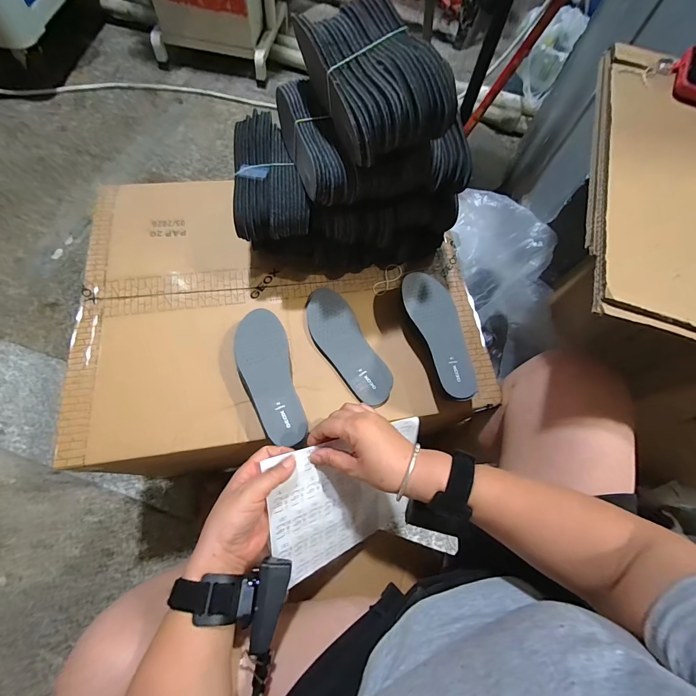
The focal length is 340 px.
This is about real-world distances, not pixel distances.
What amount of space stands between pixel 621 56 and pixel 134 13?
173.7 cm

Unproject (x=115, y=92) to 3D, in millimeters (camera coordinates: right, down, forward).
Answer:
(-838, -922, 1214)

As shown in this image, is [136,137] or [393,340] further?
[136,137]

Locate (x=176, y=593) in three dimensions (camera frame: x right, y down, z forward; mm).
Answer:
(-146, 210, 287)

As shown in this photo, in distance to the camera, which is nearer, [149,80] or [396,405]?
[396,405]

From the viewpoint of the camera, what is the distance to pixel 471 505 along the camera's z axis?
1.004 ft

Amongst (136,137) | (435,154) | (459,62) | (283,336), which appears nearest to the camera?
(435,154)

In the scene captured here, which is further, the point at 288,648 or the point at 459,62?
the point at 459,62

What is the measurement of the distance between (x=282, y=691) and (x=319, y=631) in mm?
60

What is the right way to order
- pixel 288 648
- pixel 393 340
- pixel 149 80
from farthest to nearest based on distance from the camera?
pixel 149 80 → pixel 393 340 → pixel 288 648

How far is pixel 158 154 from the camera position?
106.5 centimetres

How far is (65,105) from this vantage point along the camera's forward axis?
1165 mm

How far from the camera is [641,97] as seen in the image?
428mm

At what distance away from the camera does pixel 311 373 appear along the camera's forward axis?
0.50 meters

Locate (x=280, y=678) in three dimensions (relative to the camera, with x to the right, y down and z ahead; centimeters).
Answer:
(-6.3, 30.9, 31.5)

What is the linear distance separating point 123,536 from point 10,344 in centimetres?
54.6

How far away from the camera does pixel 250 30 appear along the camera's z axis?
1156 mm

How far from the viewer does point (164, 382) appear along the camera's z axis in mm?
474

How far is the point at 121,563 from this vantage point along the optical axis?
664 millimetres

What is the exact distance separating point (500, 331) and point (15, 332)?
45.52 inches

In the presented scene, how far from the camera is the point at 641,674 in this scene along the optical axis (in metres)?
0.17

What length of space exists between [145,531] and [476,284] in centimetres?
87.1

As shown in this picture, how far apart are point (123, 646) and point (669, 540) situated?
442 millimetres
